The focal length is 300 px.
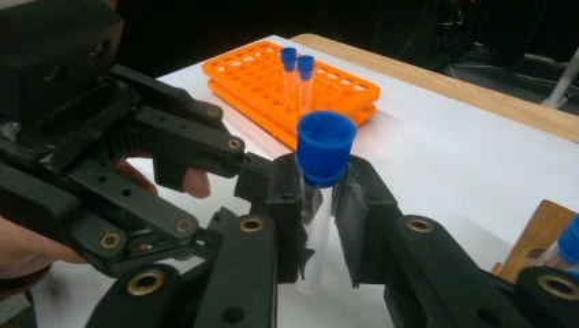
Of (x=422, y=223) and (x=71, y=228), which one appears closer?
(x=422, y=223)

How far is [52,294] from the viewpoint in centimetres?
24.3

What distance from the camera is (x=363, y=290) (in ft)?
0.734

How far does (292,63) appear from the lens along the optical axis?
0.939 feet

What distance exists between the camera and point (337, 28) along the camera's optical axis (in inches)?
62.74

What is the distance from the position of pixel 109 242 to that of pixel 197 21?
3.761ft

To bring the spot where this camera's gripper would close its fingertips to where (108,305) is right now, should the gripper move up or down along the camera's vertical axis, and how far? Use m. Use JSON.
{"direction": "down", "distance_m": 0.016}

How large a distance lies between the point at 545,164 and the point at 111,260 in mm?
385

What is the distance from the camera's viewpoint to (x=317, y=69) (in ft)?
1.324

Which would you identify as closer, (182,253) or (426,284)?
(426,284)

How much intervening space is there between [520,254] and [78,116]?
202 millimetres

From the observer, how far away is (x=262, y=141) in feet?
1.213

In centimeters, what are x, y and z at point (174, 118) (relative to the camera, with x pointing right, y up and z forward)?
(-5.1, 2.1, 13.2)

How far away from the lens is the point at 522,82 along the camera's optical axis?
1568 millimetres

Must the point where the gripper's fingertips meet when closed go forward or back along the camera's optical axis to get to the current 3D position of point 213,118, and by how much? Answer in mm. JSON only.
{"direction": "forward", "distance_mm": 33}

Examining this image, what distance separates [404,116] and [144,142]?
1.101 feet

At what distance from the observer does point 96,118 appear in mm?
112

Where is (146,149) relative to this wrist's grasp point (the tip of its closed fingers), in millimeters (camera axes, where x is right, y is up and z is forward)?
(-75, 15, 25)

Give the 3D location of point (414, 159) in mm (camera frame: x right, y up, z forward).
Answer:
(139, 6, 325)

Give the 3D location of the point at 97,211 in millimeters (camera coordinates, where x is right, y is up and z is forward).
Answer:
(-66, -16, 102)

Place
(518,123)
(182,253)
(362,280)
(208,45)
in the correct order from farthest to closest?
(208,45) → (518,123) → (182,253) → (362,280)

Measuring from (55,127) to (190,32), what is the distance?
108.4cm

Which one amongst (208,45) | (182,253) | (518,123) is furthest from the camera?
(208,45)

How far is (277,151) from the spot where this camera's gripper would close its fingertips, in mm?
244

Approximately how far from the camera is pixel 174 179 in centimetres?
15.8

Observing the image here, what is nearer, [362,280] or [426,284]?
[426,284]

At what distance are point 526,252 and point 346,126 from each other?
0.435 ft
